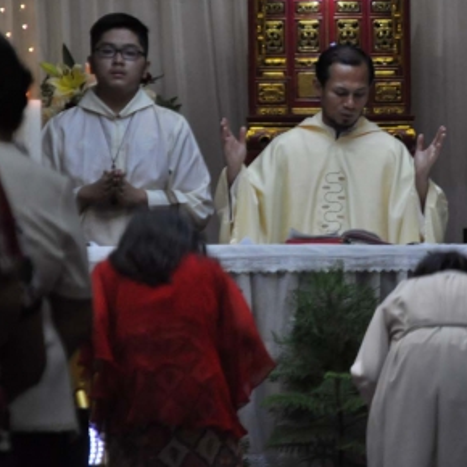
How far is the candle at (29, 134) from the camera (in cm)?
1127.4
